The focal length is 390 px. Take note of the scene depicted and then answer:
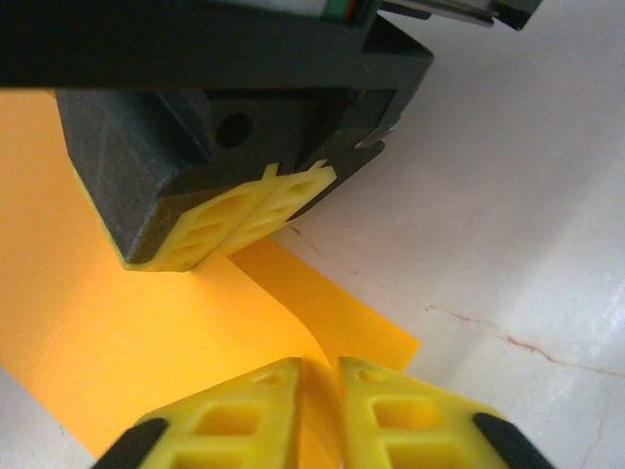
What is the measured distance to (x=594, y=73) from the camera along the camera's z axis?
10.9cm

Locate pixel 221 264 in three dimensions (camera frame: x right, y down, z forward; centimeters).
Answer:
(-3.0, 1.0, 12.7)

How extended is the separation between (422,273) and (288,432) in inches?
2.72

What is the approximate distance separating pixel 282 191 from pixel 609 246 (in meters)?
0.093

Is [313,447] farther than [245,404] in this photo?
Yes

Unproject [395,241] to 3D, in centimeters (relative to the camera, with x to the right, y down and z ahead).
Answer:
(2.6, 0.2, 12.0)

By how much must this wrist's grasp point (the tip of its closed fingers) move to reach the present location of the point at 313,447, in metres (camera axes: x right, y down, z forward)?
(-0.001, 0.024, 0.011)

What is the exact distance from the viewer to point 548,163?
0.363ft

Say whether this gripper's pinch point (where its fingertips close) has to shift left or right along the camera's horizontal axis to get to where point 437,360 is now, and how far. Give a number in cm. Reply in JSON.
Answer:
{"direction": "right", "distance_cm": 3.6}

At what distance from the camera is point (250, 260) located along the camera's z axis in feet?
0.429

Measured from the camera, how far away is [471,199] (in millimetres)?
115

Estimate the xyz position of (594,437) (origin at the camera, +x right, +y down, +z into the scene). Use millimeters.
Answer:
(76, 55, 103)

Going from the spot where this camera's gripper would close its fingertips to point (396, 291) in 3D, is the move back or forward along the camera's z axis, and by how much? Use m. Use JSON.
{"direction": "forward", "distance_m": 0.025}

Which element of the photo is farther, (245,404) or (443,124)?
(443,124)

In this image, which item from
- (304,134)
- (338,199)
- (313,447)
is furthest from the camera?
(338,199)

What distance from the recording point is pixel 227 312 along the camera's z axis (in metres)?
0.125

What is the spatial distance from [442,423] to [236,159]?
0.054m

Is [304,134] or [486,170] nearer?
[304,134]

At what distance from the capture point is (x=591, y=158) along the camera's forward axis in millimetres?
108

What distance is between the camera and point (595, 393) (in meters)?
0.104

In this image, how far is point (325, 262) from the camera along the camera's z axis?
125mm

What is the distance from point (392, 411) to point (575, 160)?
0.089 metres

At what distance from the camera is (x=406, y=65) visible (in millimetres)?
64

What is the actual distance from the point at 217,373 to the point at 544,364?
0.323ft

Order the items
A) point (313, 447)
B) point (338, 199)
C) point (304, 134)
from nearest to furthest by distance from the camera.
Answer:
point (304, 134) → point (313, 447) → point (338, 199)

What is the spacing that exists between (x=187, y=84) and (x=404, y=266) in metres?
0.093

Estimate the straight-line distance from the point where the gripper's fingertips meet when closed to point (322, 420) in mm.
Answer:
18
